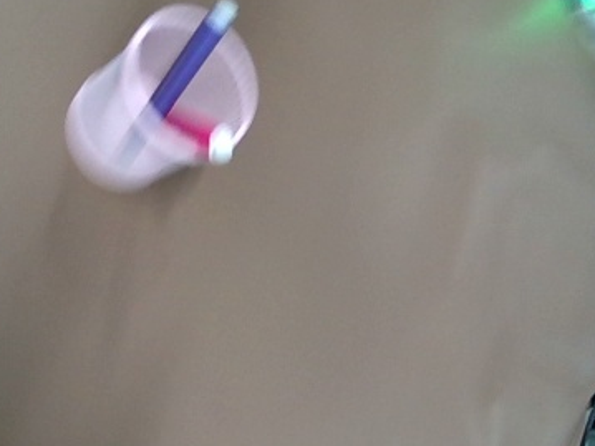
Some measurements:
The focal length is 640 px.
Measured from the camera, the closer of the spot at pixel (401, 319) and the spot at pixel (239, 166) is the spot at pixel (239, 166).
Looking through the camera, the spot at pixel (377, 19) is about 67.7 cm away.
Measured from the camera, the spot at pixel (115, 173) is 44.3 cm away.
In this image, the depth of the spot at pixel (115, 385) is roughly 43.1 cm.
